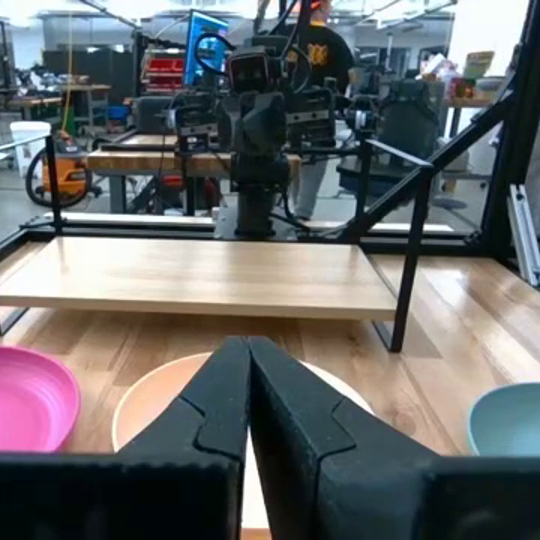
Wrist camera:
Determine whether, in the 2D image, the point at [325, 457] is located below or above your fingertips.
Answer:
Below.
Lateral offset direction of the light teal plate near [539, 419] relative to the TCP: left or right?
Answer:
right
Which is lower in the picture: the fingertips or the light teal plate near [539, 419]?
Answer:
The light teal plate near [539, 419].
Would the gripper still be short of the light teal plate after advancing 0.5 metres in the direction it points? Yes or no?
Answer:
No.
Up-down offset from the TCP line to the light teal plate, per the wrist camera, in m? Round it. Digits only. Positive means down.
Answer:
0.18
